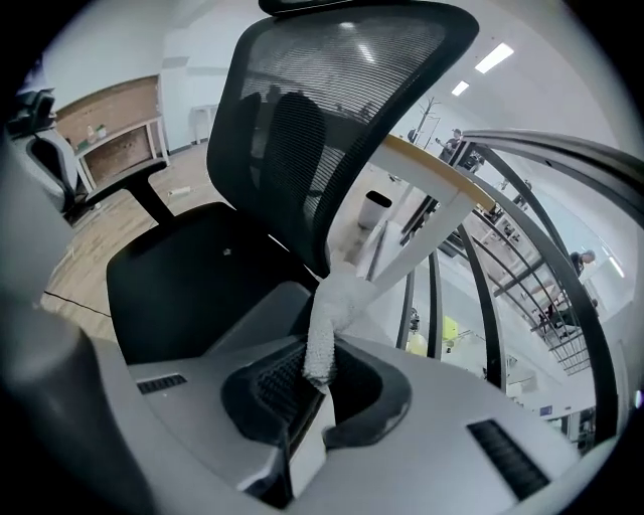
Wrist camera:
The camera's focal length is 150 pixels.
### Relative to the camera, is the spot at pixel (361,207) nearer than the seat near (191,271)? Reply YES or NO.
NO.

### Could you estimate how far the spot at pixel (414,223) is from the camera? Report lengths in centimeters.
About 103.5 cm.

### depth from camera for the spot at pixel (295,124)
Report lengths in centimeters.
About 18.5 cm.

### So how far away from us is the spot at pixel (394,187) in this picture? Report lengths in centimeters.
About 228.4 cm.

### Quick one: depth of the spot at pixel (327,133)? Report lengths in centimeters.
About 17.2 cm.

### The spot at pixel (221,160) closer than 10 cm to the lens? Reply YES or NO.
NO.

